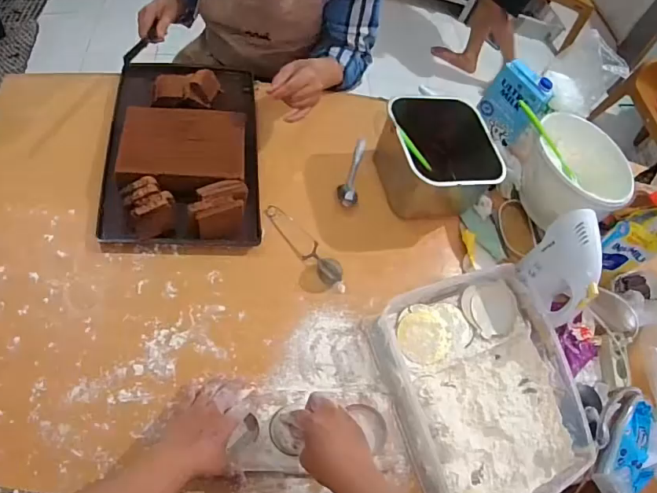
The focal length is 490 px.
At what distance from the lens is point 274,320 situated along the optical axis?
0.67 m

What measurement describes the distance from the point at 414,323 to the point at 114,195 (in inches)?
18.68

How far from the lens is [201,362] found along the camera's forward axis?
0.61 metres

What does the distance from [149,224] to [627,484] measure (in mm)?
892

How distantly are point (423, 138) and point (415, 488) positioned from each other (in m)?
0.57

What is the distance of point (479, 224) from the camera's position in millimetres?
828

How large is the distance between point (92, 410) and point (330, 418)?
0.31 m

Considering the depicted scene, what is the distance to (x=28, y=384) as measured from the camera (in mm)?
529

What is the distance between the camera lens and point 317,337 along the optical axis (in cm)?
67.5

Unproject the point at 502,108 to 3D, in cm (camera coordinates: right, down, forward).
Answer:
(33.0, -25.7, 83.8)

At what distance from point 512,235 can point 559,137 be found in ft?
0.78

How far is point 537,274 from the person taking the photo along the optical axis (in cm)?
72.8

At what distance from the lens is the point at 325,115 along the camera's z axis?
2.822 ft

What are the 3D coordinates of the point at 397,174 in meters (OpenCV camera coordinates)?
(0.121, -0.124, 0.831)

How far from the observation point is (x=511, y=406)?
679mm

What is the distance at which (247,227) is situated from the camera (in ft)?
2.25

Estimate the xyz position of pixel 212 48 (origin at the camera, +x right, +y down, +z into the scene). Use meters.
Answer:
(-0.236, -0.431, 0.963)
